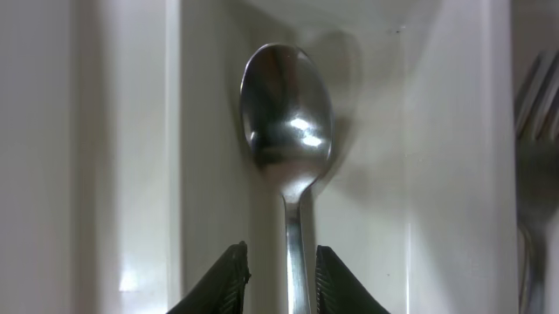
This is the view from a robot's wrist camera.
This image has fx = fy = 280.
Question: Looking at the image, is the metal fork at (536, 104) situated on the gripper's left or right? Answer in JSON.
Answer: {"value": "right"}

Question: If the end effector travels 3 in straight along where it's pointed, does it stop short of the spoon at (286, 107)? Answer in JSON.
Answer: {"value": false}

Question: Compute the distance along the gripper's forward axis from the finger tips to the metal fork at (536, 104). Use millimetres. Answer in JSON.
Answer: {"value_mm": 48}

